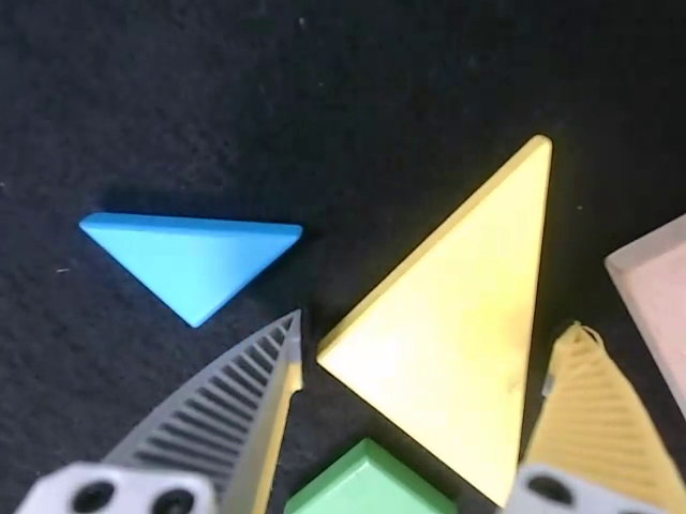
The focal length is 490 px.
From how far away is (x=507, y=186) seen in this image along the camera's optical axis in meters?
0.098

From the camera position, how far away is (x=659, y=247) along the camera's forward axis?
98mm

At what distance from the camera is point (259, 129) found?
0.097m

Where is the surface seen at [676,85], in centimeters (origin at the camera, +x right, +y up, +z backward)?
(6.3, 3.1, -8.9)

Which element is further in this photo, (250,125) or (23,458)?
(23,458)

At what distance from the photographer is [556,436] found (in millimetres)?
83

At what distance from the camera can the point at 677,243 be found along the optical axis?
96 mm

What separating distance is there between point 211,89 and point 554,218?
74mm

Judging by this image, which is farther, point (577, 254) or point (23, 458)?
point (23, 458)

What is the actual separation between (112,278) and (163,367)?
1.01 inches

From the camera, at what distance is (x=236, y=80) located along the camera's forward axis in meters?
0.094

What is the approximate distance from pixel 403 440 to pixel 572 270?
0.061 metres

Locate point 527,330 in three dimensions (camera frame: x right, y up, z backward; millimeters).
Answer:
(43, -17, -108)

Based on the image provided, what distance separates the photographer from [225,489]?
0.073 m

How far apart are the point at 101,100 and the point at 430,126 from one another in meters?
0.065

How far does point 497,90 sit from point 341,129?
0.099 ft

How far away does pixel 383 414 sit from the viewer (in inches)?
4.88

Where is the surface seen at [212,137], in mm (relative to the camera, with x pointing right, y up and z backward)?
(-24, 23, -99)

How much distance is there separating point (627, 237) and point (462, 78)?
0.159 ft

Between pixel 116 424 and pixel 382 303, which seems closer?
pixel 382 303

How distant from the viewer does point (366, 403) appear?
122 millimetres
